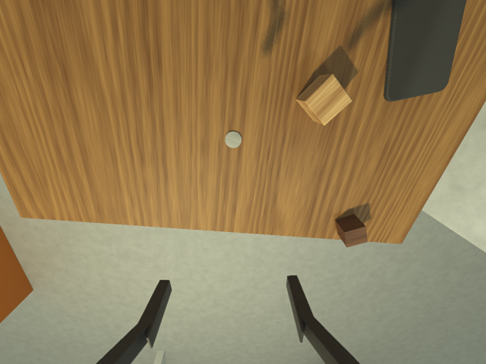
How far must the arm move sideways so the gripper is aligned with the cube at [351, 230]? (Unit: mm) Right: 179 millimeters.
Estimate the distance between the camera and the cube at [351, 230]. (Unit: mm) 305 millimeters.
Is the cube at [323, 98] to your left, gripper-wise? Nope.
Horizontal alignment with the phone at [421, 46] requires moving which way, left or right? Right.
